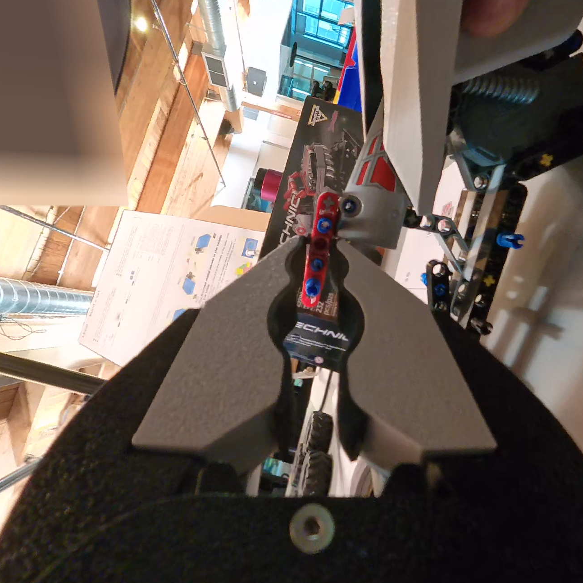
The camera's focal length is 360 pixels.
farther of the surface at (472, 392) and the model at (486, 244) ... model at (486, 244)
the grey panel at (374, 216) compared to the surface at (165, 359), nearer ... surface at (165, 359)
lens-to-surface at (571, 415) distance (mm) ... 107
the surface at (276, 307) range from camera (mm) ... 98
the red beam at (316, 258) distance from lens (mm) ... 137
